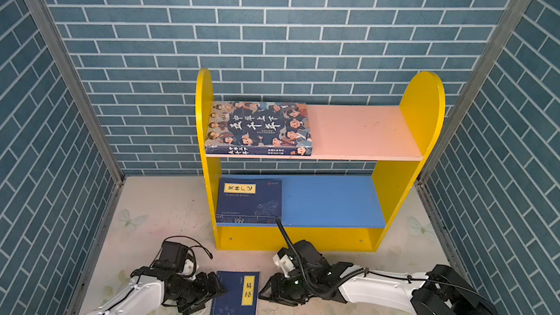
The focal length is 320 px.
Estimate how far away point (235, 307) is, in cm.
89.6
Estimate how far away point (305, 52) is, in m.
0.917
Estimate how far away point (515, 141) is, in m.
0.828
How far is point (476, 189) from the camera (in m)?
0.976
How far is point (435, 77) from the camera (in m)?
0.685
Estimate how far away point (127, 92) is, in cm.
101.4
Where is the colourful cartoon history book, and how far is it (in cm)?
(235, 128), 73.5 cm
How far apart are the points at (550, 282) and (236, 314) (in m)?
0.753
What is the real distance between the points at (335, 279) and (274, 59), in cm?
65.2
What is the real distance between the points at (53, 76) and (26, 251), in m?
0.493
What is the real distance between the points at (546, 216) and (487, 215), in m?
0.189
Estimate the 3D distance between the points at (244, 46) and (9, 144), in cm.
63.9
